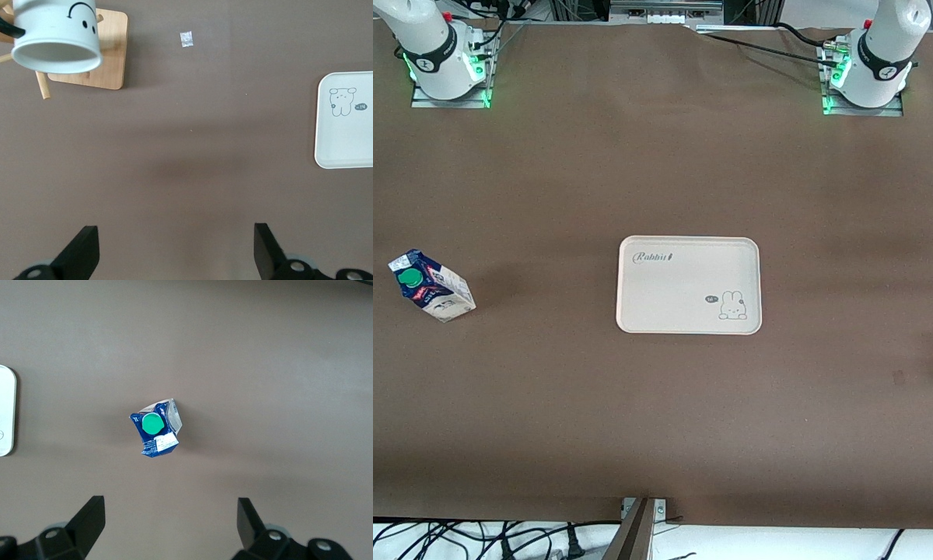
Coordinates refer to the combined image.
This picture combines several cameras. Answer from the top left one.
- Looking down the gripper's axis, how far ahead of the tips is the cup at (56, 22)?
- 10.8 centimeters
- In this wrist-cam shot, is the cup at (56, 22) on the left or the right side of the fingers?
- Left
